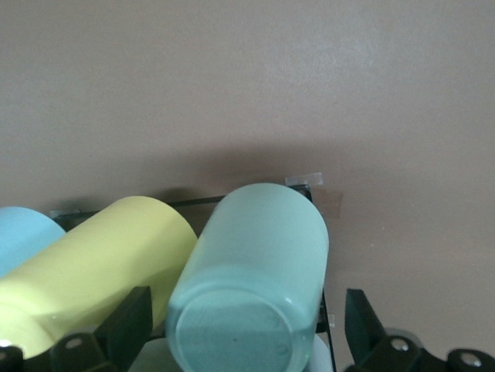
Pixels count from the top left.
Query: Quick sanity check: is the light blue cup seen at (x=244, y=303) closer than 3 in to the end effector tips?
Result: Yes
